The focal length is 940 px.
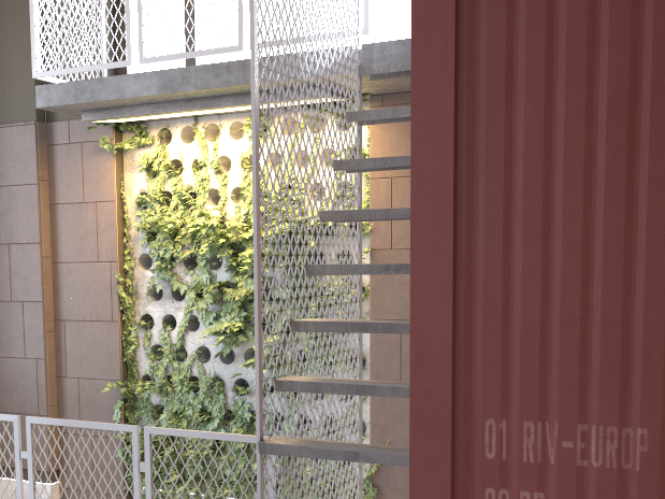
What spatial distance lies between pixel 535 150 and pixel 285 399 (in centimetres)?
214

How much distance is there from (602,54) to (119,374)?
219 inches

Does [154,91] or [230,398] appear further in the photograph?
[230,398]

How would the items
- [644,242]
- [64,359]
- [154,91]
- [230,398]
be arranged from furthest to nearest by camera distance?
[64,359]
[230,398]
[154,91]
[644,242]

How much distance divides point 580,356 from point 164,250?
16.5 feet

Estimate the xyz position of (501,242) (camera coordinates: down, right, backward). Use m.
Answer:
(-0.02, 0.59, -3.39)

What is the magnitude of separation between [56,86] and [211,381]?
8.34 feet

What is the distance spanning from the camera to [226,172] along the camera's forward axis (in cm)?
772

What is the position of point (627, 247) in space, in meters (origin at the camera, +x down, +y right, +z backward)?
(0.00, 0.98, -3.22)

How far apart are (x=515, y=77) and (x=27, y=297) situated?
5.84m

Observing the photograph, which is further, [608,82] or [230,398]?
[230,398]

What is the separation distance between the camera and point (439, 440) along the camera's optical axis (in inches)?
136

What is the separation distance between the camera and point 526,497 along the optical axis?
3.34m

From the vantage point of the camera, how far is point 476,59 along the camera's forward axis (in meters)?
3.45

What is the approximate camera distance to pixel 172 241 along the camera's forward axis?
7.68 meters

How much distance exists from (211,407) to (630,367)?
16.1 ft

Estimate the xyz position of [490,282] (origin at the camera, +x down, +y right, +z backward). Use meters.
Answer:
(0.12, 0.56, -3.41)

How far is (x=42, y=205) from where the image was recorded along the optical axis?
26.5 feet

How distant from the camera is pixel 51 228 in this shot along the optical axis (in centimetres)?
815

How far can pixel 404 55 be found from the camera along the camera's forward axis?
19.4 ft

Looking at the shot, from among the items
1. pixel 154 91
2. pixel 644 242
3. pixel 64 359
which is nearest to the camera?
pixel 644 242

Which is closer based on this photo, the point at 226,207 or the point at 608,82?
the point at 608,82

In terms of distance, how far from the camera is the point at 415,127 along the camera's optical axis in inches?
138
